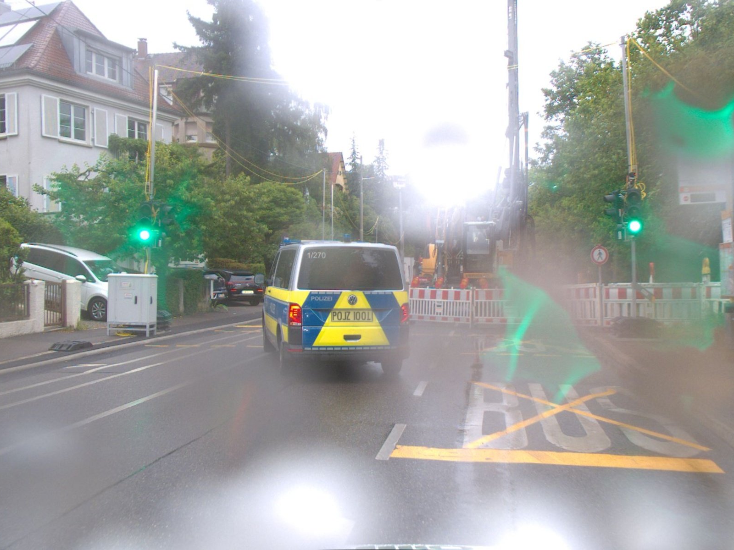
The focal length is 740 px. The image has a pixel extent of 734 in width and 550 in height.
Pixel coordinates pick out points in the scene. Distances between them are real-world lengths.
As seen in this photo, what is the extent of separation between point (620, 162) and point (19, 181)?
73.7ft

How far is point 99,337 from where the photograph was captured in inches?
648

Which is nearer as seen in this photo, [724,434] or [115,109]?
[724,434]

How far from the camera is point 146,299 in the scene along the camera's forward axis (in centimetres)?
1666

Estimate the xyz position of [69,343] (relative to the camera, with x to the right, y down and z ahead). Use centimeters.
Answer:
(-615, 134, 1540)

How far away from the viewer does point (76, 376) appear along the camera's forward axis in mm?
10877

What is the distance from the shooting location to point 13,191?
28.8 meters

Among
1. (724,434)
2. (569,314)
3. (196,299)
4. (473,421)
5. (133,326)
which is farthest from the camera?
(196,299)

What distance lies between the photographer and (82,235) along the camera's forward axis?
24.3 m

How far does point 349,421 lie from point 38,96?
2582 cm

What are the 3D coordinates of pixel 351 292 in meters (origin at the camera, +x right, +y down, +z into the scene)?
(-0.21, 0.22, 10.08)

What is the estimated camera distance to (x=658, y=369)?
11.0 meters

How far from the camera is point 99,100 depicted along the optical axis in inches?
1245

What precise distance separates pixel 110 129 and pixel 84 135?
60.0 inches

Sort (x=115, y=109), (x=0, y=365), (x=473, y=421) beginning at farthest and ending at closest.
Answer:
(x=115, y=109) > (x=0, y=365) > (x=473, y=421)

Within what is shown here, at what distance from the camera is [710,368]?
425 inches

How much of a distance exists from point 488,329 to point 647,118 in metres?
14.1

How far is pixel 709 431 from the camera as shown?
289 inches

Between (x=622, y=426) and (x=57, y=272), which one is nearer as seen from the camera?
(x=622, y=426)

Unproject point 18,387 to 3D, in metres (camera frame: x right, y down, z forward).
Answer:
(-4.61, 1.42, 9.85)

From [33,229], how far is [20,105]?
22.6 feet

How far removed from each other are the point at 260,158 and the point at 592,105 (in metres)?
20.9

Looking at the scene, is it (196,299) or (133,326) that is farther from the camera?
(196,299)
